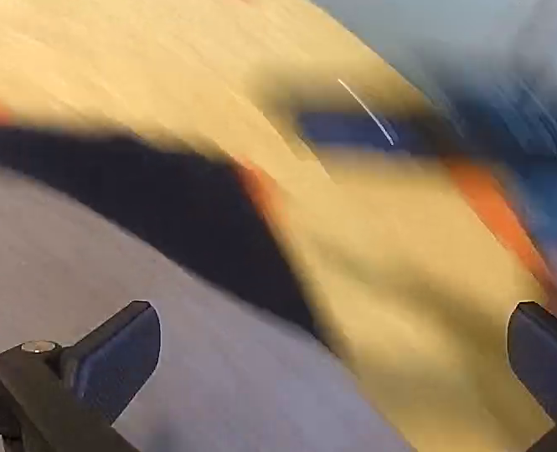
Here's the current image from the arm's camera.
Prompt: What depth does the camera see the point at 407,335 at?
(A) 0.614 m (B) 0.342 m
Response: B

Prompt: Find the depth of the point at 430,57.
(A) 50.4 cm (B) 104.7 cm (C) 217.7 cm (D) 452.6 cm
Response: B

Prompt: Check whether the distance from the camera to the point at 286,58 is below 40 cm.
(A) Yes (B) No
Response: B

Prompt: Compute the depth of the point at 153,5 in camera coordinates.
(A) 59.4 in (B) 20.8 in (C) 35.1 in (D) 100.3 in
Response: B

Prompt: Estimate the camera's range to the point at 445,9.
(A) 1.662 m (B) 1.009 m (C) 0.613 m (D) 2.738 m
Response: B

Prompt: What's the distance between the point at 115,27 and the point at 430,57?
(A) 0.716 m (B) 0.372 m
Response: A

